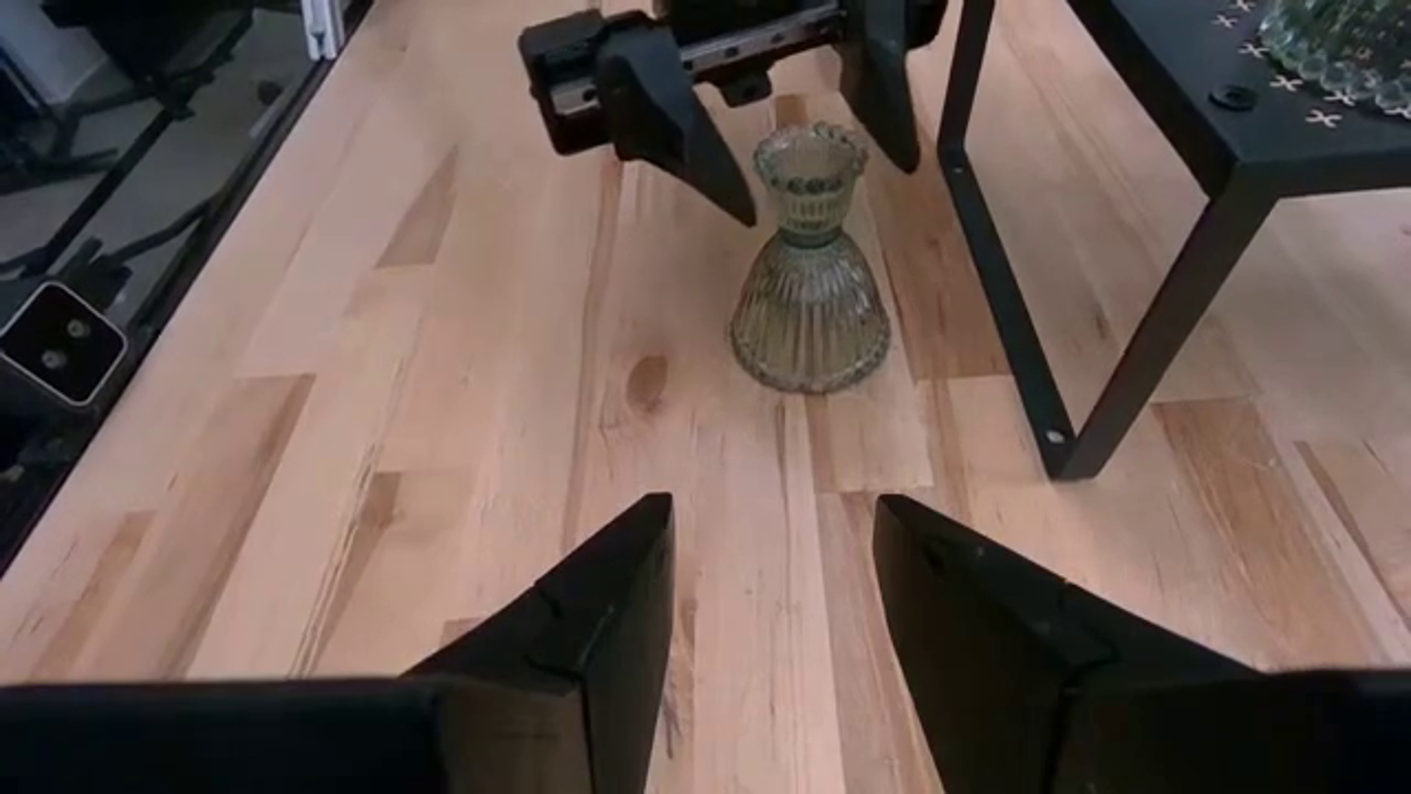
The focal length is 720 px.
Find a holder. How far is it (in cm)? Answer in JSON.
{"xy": [808, 279], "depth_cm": 27.4}
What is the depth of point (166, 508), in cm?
29.0
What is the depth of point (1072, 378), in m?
0.288
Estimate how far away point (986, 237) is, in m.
0.341
